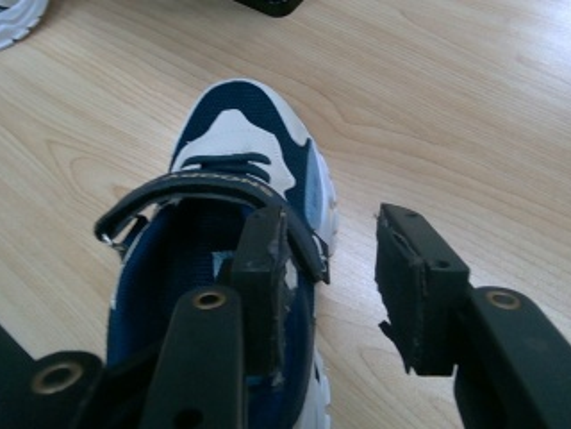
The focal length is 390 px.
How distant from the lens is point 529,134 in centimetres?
23.6

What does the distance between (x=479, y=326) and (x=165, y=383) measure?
5.0 cm

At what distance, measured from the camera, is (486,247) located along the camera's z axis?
0.692 feet

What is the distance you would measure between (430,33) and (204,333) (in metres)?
0.292

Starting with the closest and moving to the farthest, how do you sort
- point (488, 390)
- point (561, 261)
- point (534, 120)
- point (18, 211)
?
point (488, 390) < point (561, 261) < point (534, 120) < point (18, 211)

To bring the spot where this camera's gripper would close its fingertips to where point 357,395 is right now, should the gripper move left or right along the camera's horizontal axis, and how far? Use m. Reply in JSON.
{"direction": "right", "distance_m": 0.023}

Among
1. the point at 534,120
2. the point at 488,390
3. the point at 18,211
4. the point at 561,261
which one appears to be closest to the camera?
the point at 488,390

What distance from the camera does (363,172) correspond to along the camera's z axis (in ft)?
0.788

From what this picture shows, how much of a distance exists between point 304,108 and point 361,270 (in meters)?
0.120

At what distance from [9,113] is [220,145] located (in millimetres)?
210

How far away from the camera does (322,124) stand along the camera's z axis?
259mm

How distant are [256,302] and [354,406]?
14.4 cm

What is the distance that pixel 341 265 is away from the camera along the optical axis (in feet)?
0.712

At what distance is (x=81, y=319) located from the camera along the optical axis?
225 millimetres

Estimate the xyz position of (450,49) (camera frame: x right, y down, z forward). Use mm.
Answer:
(118, -118, 271)

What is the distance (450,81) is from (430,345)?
0.234m

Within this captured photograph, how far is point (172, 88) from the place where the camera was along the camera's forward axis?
289mm

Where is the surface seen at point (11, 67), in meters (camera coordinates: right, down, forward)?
(-0.222, -0.120, 0.321)

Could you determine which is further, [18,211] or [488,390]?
[18,211]

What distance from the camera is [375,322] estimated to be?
7.98 inches

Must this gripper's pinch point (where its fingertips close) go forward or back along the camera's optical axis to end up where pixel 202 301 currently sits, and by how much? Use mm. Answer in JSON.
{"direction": "back", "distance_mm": 42}

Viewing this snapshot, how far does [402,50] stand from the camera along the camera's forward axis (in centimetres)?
27.7

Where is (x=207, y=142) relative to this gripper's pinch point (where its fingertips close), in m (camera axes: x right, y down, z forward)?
(-0.052, -0.043, 0.084)

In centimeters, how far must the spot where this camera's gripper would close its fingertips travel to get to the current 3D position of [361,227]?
11.8

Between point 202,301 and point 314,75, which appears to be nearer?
point 202,301

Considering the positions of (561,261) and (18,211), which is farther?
(18,211)

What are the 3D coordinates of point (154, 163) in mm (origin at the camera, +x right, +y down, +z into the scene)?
(-88, -34, 263)
